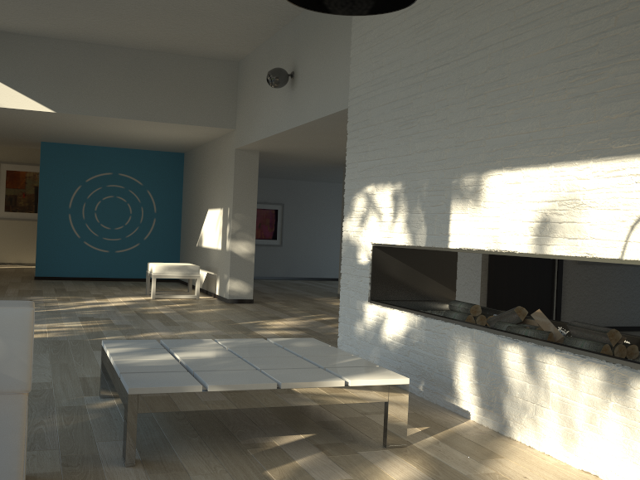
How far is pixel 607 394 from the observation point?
2927 millimetres

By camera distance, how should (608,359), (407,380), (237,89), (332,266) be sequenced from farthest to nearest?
1. (332,266)
2. (237,89)
3. (407,380)
4. (608,359)

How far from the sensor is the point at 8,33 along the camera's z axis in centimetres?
829

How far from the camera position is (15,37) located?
8312mm

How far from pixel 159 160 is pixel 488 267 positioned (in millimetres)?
6749

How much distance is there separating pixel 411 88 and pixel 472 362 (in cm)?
176

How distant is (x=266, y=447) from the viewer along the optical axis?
3.18 meters

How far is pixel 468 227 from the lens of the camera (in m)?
3.90

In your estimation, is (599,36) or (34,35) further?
(34,35)

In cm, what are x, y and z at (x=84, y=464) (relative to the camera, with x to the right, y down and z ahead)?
(-91, 87, 285)

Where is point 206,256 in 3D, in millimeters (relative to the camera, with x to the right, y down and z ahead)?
(-1623, 237, 10537)

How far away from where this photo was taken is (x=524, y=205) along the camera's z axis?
11.4 ft

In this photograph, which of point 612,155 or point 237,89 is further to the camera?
point 237,89

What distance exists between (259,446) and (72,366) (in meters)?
2.10

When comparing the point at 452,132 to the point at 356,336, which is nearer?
the point at 452,132

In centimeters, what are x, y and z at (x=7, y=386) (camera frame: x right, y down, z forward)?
(-101, 47, 237)

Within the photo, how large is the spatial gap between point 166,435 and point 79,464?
1.67 ft

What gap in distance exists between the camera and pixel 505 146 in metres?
3.62

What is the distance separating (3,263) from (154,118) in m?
7.82

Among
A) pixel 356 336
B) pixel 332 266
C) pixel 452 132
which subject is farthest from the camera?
pixel 332 266

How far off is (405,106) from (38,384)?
2.76 m

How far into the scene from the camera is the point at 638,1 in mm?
2853

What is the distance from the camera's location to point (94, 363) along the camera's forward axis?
4.91 m
